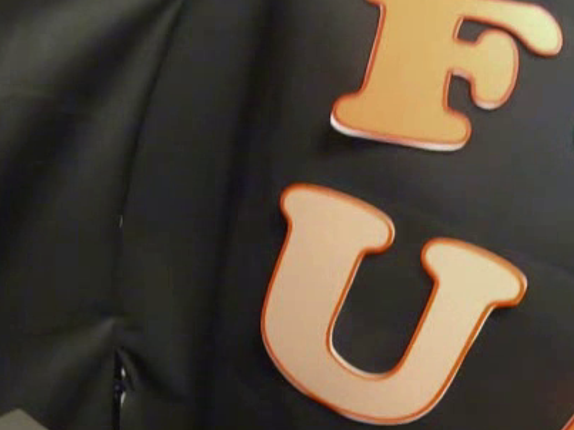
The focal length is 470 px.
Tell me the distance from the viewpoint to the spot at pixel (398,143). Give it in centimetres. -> It's 64.5 centimetres away.
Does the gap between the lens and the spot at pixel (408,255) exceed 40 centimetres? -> yes
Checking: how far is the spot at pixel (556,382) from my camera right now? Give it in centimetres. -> Around 48.4 centimetres.
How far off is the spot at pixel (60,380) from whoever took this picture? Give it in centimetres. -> The camera is 65.5 centimetres from the spot at pixel (60,380).
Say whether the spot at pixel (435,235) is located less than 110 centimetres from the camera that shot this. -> yes
